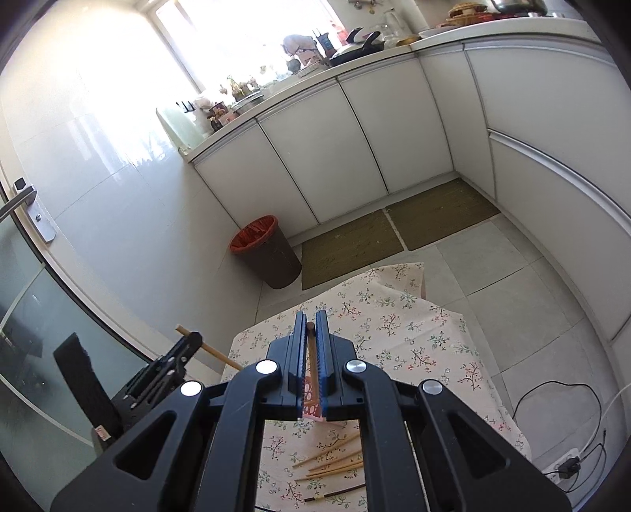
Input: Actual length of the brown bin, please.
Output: Approx. 37.1 centimetres.
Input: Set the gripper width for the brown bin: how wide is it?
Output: Approx. 22.8 centimetres.
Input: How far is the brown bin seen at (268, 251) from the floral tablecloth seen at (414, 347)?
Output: Approx. 78.4 centimetres.
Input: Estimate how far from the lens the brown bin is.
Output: Approx. 107.1 centimetres.
